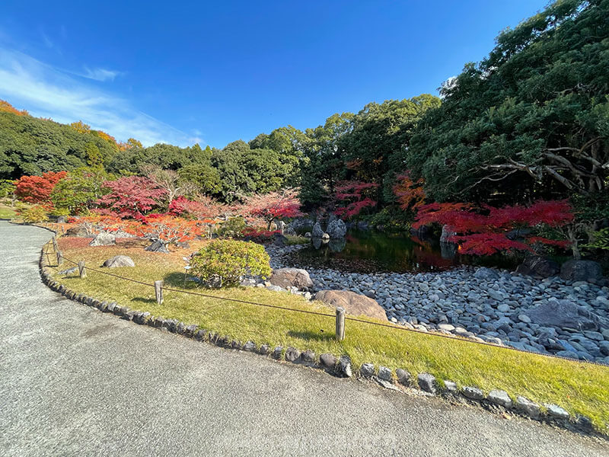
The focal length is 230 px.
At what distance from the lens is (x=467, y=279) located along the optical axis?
25.1ft

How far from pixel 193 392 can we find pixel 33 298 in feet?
16.9

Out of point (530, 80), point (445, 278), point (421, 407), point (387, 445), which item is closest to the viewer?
point (387, 445)

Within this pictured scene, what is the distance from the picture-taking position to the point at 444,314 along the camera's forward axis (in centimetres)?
544

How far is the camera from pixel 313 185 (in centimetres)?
2467

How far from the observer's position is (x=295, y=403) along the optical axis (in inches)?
94.0

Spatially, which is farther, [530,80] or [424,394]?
[530,80]

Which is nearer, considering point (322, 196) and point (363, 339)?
point (363, 339)

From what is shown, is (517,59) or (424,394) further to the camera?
(517,59)

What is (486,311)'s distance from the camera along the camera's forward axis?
543cm

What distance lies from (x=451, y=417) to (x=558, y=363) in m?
1.59

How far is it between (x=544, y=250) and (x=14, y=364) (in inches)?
522

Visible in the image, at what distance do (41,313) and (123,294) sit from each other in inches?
50.1

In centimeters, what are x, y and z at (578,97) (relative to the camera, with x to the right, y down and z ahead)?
(656, -313, 561)

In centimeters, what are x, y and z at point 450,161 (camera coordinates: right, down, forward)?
(440, -204, 707)

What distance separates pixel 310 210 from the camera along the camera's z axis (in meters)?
25.3

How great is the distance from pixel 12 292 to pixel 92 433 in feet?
18.5

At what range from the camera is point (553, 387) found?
2.34 metres

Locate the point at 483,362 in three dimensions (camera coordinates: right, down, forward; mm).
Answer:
(2059, 1543, 2689)

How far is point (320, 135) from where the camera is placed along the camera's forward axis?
30.3 metres

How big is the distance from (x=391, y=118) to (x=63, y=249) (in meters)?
22.5

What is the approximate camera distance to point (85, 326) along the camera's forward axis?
392 cm

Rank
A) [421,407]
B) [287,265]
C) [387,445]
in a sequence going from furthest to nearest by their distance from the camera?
[287,265] > [421,407] > [387,445]
